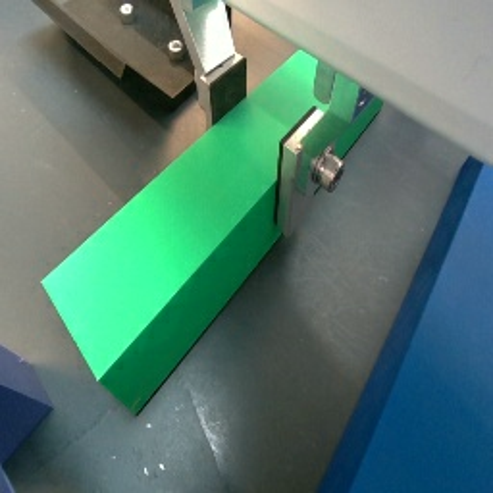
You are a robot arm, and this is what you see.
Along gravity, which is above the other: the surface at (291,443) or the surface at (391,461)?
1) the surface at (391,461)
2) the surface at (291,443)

1

